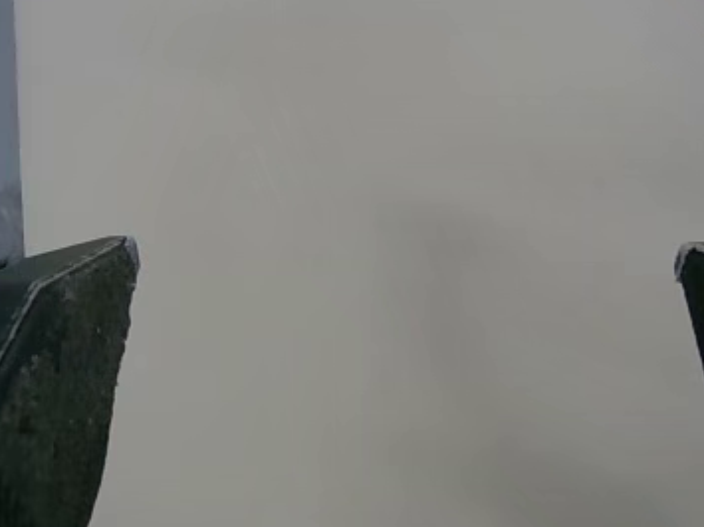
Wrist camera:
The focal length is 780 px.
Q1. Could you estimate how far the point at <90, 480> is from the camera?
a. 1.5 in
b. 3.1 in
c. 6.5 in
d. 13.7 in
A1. b

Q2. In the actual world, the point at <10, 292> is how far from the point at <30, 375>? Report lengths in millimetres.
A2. 8 mm.

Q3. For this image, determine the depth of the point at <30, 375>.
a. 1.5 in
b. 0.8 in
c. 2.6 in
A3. c

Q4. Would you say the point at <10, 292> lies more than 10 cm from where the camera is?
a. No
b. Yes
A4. a

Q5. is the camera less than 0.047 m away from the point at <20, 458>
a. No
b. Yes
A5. a

